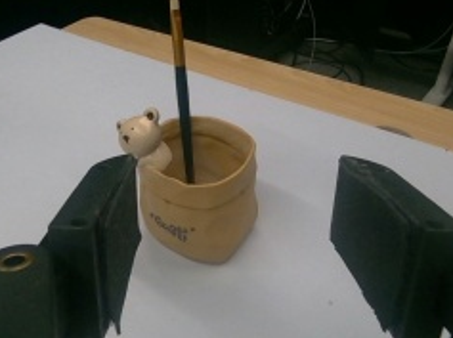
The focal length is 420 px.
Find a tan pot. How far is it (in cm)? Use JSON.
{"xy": [201, 214], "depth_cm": 25.5}
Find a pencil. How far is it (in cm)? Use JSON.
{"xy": [182, 90], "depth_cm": 27.8}
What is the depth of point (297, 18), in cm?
192.4
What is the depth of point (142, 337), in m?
0.258
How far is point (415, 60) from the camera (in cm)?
182.6
